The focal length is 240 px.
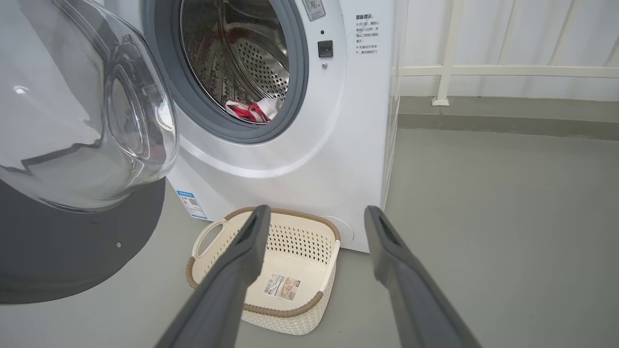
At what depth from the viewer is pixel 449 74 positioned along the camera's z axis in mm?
1055

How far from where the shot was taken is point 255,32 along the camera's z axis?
66.4 cm

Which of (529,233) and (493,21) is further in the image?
(493,21)

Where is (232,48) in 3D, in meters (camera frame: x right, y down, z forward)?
(-0.217, -0.368, 0.682)

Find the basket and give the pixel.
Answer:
(280, 311)

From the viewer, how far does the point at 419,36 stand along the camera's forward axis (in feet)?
3.45

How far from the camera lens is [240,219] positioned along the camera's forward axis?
592 mm

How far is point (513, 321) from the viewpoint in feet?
1.41

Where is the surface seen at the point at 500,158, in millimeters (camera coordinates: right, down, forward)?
(702, -63, 852)

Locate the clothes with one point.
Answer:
[251, 110]

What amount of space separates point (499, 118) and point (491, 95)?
19.7 cm

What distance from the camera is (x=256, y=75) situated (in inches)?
28.05

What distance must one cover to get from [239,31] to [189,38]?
0.18 meters

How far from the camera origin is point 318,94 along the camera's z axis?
1.325ft

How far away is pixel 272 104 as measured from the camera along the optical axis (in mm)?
537

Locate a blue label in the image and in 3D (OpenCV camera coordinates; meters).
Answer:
(190, 202), at (-0.358, 0.083, 0.728)

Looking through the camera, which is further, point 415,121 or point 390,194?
point 415,121

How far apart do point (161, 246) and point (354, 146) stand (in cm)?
66.2

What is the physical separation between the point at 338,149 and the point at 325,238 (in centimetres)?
21.9

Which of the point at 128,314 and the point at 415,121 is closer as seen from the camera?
the point at 128,314
